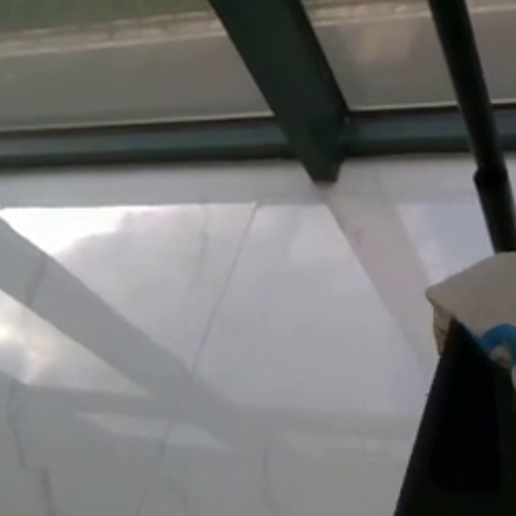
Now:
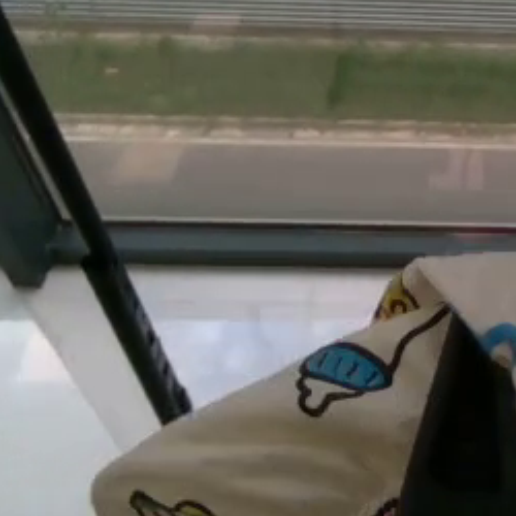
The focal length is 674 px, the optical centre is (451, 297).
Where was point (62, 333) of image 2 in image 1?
[357, 226]
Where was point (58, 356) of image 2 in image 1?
[359, 248]
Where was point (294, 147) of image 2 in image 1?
out of view
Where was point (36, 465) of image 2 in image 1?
[352, 354]
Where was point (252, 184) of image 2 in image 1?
out of view
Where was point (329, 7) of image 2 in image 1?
out of view
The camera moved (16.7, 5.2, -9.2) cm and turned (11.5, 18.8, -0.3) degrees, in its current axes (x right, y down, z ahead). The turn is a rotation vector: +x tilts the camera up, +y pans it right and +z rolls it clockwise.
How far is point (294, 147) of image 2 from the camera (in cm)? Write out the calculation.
Match in image 1: out of view, so can't triangulate
Depth ≈ 150.3 cm
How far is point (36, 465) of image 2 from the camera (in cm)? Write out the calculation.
Match in image 1: (352, 354)
Lens distortion: too large to triangulate
Depth ≈ 128.3 cm
